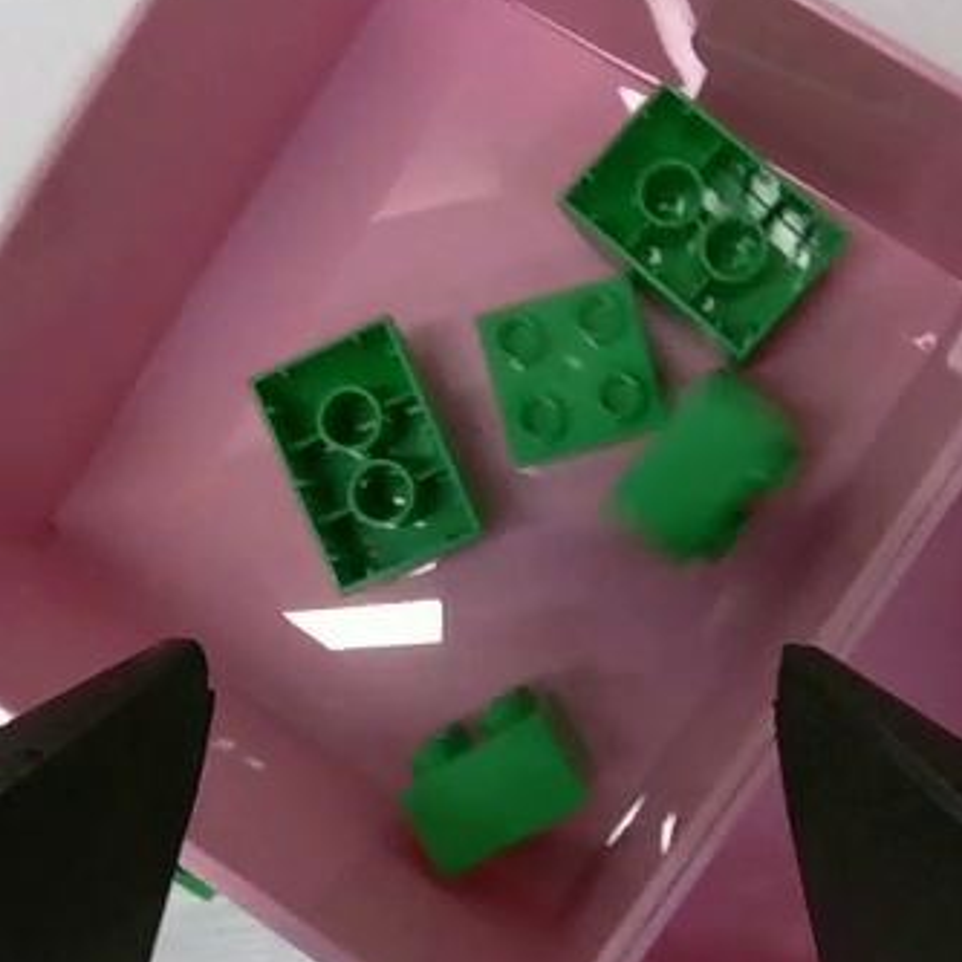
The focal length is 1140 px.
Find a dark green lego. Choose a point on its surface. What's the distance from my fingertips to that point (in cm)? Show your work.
Where the fingertips would meet: pixel (486, 672), depth ~ 14.9 cm
Dark green lego: pixel (683, 200), depth ~ 21.9 cm
Forward = object depth - fingertip depth = 21.9 - 14.9 = 7.0 cm
Right of the fingertips ~ 3.5 cm
Down from the fingertips ~ -8.2 cm
Straight-line distance = sqrt(forward**2 + right**2 + down**2) = sqrt(7.0**2 + 3.5**2 + (-8.2)**2) = 11.3 cm
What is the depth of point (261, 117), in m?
0.231
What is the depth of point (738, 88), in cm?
21.3
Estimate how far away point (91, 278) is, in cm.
21.1
